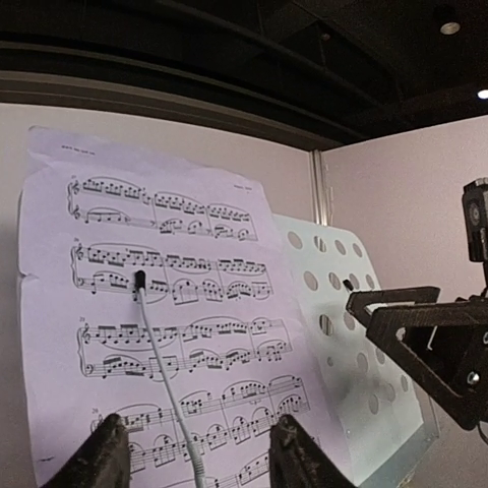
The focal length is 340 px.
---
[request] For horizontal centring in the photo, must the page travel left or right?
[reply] right
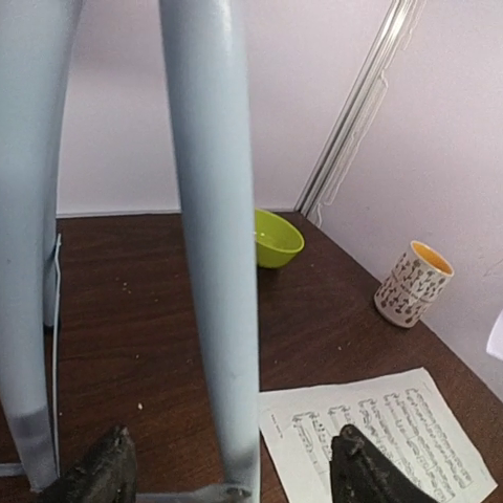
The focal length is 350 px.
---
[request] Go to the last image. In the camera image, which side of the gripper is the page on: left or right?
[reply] right
